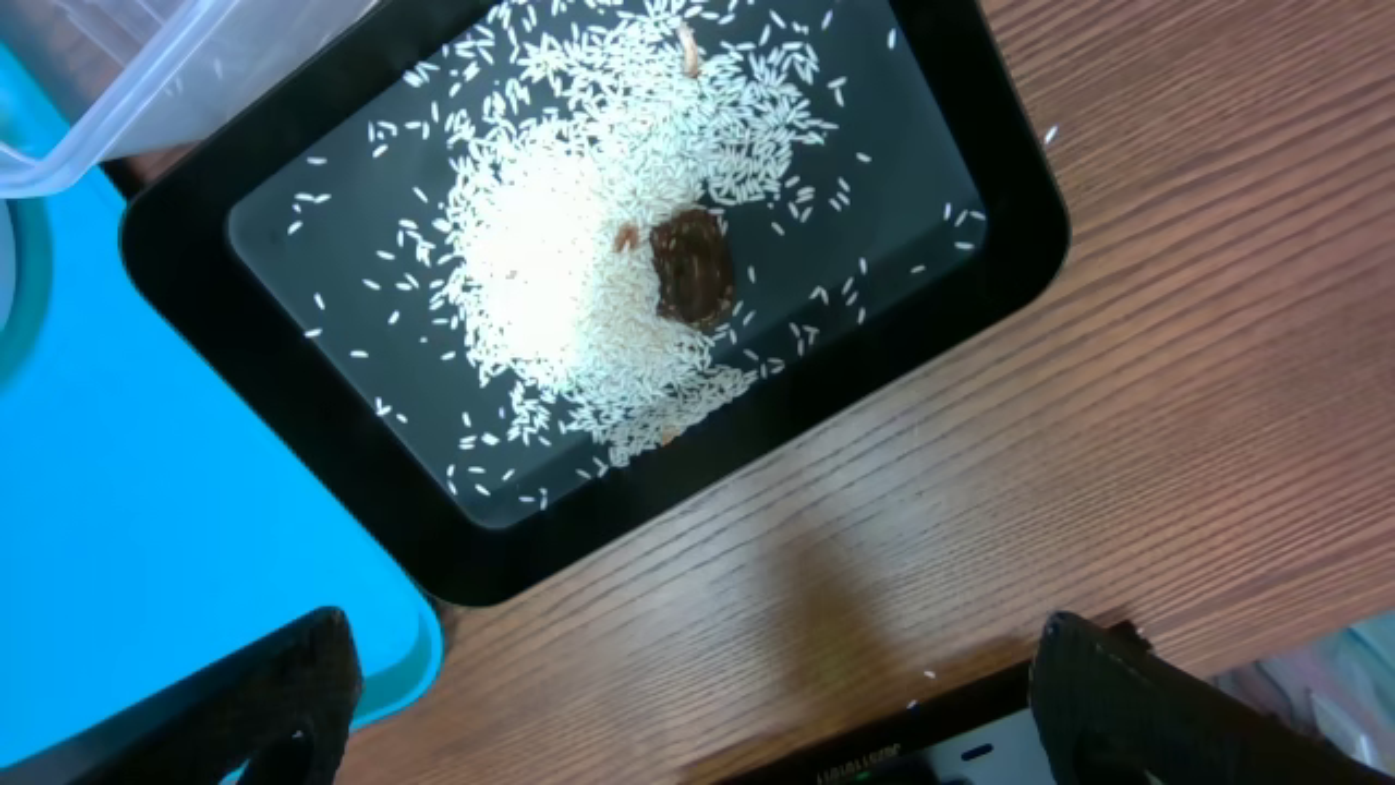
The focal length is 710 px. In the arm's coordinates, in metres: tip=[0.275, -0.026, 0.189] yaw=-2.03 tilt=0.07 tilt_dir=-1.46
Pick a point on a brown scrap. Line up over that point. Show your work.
Brown scrap: at (692, 267)
Going straight down, the gripper lands at: (665, 300)
Error right in the image: about 0.010 m
Error up in the image: about 0.014 m
Image right, in the arm's axes = (cos(yaw), sin(yaw)) = (cos(-2.03), sin(-2.03)) = (-0.443, -0.896)
Image up, in the arm's axes = (-sin(yaw), cos(yaw)) = (0.896, -0.443)
Move = error right * image right + error up * image up = 0.010 * (-0.443, -0.896) + 0.014 * (0.896, -0.443) = (0.008, -0.015) m
Goal = tip + move = (0.275, -0.026) + (0.008, -0.015) = (0.283, -0.041) m
Distance to move = sqrt(0.008^2 + (-0.015)^2) = 0.017 m
Lined up before moving (within 0.02 m)? 0.017 < 0.02, so yes
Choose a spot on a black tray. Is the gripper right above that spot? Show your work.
Black tray: at (219, 260)
Going straight down, the gripper lands at: (665, 300)
Error right in the image: about -0.164 m
Error up in the image: about 0.015 m
Image right, in the arm's axes = (cos(yaw), sin(yaw)) = (cos(-2.03), sin(-2.03)) = (-0.443, -0.896)
Image up, in the arm's axes = (-sin(yaw), cos(yaw)) = (0.896, -0.443)
Move = error right * image right + error up * image up = -0.164 * (-0.443, -0.896) + 0.015 * (0.896, -0.443) = (0.086, 0.140) m
Goal = tip + move = (0.275, -0.026) + (0.086, 0.140) = (0.361, 0.114) m
Distance to move = sqrt(0.086^2 + 0.140^2) = 0.164 m
Lined up (within 0.02 m)? 0.164 >= 0.02, so no
